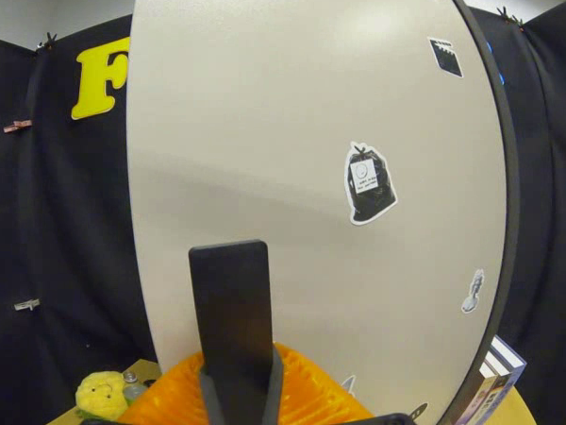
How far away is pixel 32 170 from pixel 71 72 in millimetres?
402

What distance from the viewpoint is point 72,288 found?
79.3 centimetres

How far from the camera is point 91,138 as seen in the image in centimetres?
76.8

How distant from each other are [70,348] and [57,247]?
412 millimetres

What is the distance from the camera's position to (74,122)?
2.520 ft

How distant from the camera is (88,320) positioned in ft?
2.607

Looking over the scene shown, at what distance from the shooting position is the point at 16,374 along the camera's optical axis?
58.1 centimetres

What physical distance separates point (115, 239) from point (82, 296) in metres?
0.270

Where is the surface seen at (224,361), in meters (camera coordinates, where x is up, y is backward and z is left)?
(-0.065, -0.104, 0.021)

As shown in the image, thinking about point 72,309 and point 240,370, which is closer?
point 240,370

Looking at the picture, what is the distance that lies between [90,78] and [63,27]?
436 mm

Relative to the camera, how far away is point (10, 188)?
71.4 centimetres

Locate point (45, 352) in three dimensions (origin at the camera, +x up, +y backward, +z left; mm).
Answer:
(-560, -724, 800)

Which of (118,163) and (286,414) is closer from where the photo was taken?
(286,414)

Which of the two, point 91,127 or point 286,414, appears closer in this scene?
point 286,414

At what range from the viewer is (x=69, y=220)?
2.548 feet

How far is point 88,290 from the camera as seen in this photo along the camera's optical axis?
0.799 metres

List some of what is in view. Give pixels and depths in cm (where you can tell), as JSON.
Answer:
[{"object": "shoe cabinet door", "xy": [295, 149]}, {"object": "little pale sticker", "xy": [473, 291]}, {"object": "small dark square sticker", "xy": [445, 57]}, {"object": "fuzzy yellow toy", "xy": [102, 395], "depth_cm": 47.9}, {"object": "biggest sticker", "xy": [369, 183]}]
